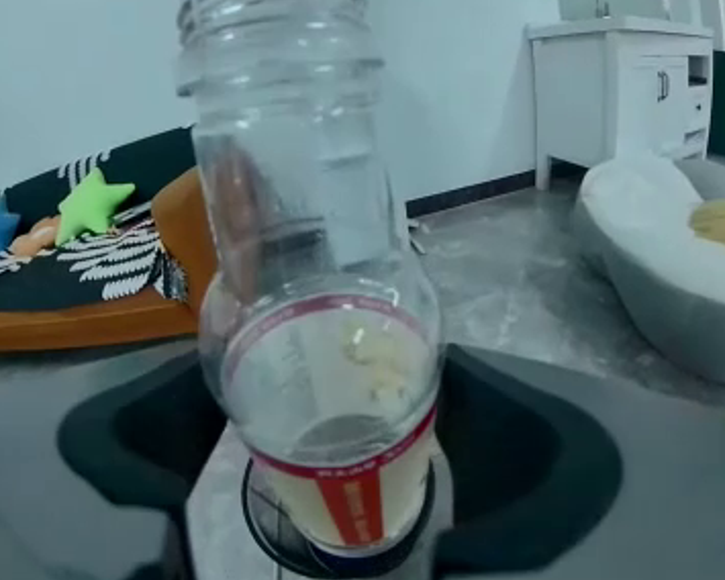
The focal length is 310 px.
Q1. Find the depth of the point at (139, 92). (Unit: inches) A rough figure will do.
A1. 33 in

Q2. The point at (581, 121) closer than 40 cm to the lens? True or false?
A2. False

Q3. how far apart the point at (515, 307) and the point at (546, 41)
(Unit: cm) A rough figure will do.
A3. 113 cm

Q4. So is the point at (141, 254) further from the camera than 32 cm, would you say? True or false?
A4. True

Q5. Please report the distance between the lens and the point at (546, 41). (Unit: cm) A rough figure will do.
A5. 94 cm

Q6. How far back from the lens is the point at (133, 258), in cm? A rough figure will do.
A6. 67 cm

